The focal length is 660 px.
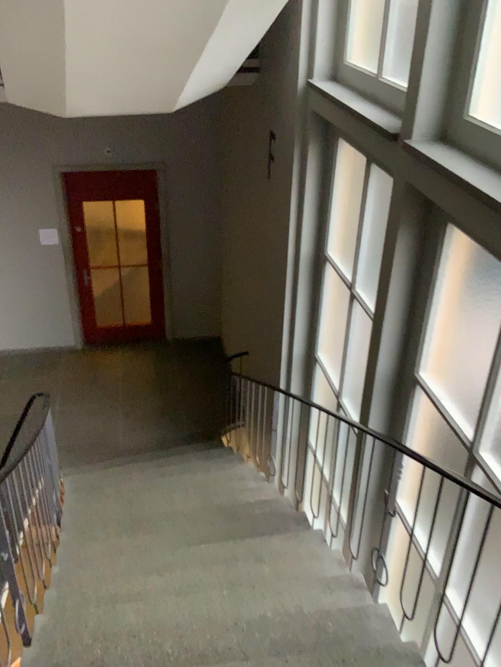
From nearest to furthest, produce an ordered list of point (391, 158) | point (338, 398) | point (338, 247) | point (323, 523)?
1. point (391, 158)
2. point (323, 523)
3. point (338, 398)
4. point (338, 247)

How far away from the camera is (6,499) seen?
2871 millimetres

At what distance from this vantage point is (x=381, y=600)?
310cm

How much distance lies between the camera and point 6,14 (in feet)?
10.5

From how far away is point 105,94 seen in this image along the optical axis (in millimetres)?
4240

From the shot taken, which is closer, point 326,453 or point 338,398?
point 326,453

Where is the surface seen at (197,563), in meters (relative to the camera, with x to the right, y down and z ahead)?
(-0.30, 1.31, 3.74)

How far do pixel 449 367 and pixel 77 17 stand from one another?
2.47 m

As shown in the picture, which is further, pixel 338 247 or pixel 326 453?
pixel 338 247

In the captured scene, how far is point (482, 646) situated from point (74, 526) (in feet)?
9.63

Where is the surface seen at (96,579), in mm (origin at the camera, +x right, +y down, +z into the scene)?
(-830, 1321, 3527)

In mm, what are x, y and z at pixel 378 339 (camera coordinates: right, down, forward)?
(658, 32, 3410)

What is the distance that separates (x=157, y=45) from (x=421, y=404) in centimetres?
236

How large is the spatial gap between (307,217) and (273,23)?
4.24 ft

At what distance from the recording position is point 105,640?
110 inches

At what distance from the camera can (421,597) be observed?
2.81 m

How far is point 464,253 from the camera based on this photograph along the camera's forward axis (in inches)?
118

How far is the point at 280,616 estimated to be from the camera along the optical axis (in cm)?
303

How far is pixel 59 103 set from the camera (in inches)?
171

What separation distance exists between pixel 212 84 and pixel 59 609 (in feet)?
10.7

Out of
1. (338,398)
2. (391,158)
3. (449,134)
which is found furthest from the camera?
(338,398)

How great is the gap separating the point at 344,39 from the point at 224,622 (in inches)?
135

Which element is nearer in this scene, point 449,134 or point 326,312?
point 449,134
